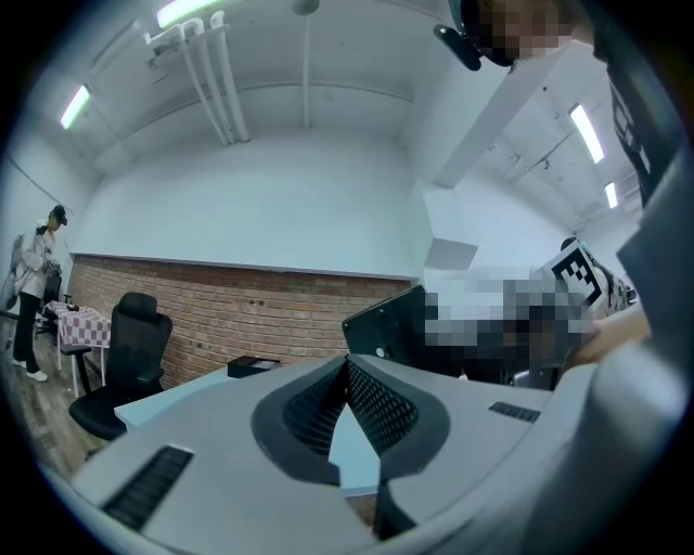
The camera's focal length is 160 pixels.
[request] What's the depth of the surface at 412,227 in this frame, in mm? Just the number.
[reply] 1147
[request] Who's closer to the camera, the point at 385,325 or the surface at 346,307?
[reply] point at 385,325
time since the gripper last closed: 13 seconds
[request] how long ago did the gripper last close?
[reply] 13 seconds ago
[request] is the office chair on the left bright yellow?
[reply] no, it's black
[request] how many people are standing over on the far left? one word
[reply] one
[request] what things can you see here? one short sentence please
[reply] there's an office chair, a brick wall, tables, ceiling lights, some pipes and a few people.
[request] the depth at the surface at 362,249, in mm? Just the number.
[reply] 1064
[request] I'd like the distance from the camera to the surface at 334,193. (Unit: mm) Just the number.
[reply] 1168
